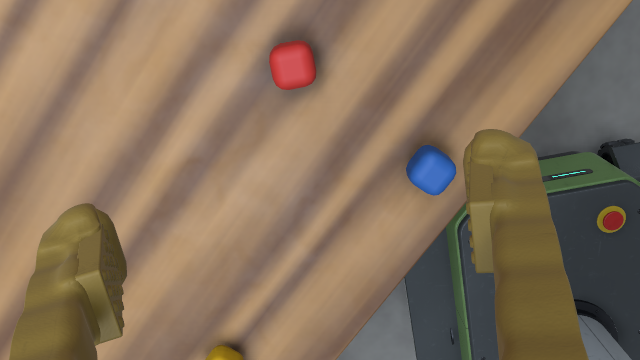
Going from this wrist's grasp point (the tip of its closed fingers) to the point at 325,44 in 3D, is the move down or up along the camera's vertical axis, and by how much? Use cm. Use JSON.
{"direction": "up", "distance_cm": 8.9}

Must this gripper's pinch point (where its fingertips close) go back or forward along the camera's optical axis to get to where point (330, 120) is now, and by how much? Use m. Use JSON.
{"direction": "forward", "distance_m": 0.212}

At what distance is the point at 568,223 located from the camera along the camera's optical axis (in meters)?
1.008

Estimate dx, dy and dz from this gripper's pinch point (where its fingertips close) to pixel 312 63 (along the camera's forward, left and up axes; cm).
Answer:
(17.7, -0.4, 7.4)

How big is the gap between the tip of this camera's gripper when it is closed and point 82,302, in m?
0.062

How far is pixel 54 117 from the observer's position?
377mm

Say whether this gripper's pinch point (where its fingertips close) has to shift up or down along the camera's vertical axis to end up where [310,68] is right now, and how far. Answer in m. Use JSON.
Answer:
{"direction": "up", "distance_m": 0.071}

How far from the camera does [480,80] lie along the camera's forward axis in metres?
0.380

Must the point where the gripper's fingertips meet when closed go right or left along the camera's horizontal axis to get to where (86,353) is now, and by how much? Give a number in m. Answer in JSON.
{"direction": "left", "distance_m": 0.038}

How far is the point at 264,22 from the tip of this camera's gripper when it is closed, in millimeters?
216

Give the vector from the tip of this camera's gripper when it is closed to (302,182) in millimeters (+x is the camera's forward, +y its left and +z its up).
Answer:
(226, 3, 6)

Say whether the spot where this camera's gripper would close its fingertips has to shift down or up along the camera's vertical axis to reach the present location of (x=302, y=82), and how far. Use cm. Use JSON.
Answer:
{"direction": "up", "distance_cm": 6.3}

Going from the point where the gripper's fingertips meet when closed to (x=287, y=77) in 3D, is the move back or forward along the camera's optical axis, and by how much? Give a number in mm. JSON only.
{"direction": "forward", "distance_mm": 175}

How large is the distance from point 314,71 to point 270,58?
0.026m

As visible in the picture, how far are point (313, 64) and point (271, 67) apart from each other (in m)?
0.024

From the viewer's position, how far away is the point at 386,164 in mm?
397

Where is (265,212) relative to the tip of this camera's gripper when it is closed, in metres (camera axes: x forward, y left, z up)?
(0.232, 0.028, -0.014)

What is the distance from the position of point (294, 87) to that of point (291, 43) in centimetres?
2.5

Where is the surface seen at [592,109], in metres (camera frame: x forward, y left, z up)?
(1.187, -0.530, 0.137)

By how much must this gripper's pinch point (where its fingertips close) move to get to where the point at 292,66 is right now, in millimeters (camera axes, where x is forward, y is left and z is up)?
(173, 8, 72)
